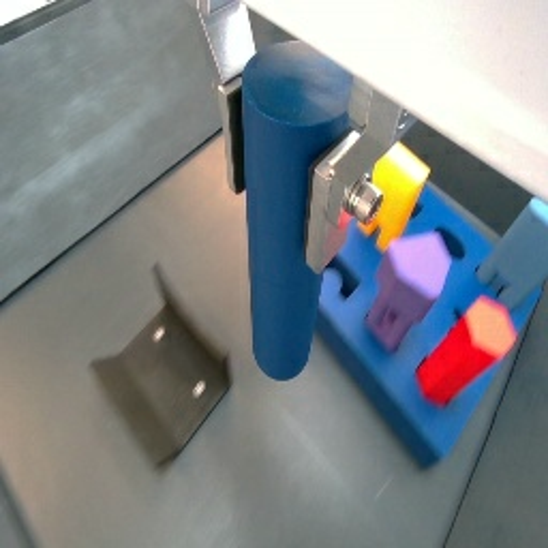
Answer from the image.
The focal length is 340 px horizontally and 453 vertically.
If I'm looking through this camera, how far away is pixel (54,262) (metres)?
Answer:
0.466 m.
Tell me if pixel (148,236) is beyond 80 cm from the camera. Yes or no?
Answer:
No.
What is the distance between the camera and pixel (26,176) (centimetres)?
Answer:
44.3 cm.
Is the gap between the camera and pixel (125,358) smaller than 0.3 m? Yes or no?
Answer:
No.
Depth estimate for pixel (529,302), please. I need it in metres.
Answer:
0.413 m.
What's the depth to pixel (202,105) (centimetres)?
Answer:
57.0 cm.
